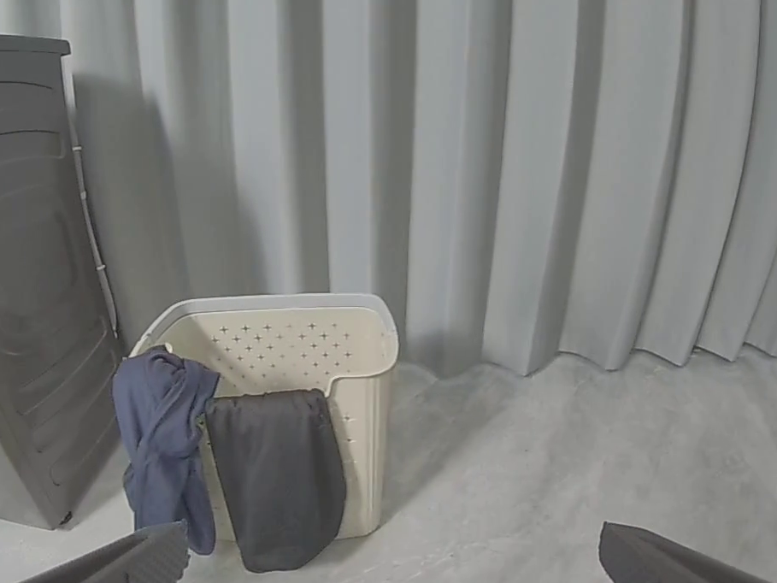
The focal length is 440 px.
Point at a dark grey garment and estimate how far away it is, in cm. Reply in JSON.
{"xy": [275, 450], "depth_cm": 54.0}
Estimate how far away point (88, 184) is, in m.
0.855
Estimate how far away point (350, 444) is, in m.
0.604
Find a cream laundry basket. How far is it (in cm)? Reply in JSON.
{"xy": [332, 344], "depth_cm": 79.9}
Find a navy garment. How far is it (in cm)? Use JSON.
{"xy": [161, 395], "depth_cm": 50.6}
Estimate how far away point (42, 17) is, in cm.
74.3
